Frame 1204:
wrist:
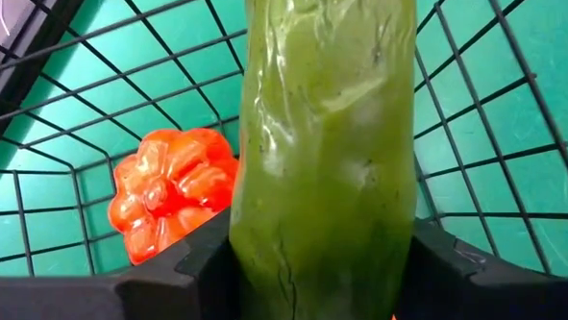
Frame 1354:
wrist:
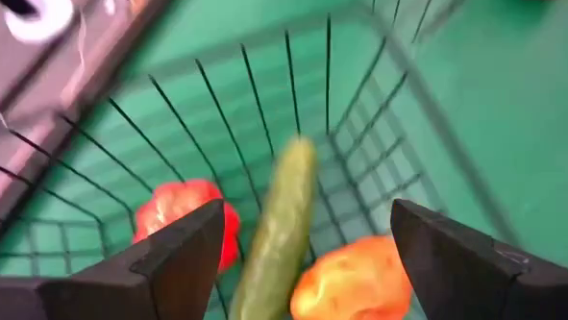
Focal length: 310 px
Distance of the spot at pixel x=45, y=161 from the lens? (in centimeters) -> about 29cm
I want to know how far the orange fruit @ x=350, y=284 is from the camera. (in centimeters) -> about 20cm
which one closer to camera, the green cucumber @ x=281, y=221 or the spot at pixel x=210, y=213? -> the spot at pixel x=210, y=213
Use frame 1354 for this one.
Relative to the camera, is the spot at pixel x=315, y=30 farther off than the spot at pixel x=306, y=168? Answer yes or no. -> yes
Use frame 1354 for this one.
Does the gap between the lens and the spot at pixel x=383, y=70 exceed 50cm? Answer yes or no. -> no
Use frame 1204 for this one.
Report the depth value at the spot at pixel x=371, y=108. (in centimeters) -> about 6cm
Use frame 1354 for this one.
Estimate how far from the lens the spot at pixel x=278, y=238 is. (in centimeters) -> about 23cm
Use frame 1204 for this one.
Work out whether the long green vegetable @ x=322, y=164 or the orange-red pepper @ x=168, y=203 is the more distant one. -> the orange-red pepper
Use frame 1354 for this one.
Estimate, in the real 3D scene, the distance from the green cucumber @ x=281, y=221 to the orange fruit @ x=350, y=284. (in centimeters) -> about 6cm
